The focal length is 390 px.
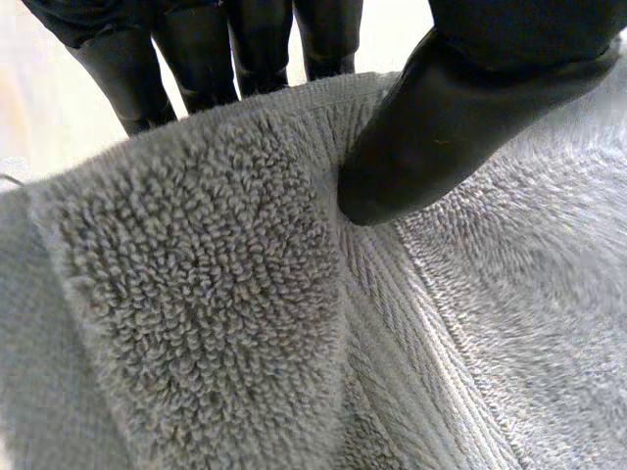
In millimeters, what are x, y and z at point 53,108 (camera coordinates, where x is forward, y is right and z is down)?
(448, -307, -153)

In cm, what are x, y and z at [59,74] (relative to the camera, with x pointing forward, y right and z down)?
(45.4, -30.4, -19.5)

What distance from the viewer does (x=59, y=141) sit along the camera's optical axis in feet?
1.463

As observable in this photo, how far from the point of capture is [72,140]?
45.1cm

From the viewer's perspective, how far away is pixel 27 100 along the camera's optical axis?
1.441 ft

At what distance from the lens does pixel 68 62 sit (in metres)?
0.457

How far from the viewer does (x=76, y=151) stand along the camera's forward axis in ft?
1.480

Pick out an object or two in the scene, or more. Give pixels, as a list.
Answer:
- towel (226, 295)

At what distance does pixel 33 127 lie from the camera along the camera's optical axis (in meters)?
0.438

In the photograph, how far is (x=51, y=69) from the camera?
0.451 m

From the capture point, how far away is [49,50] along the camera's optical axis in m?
0.450
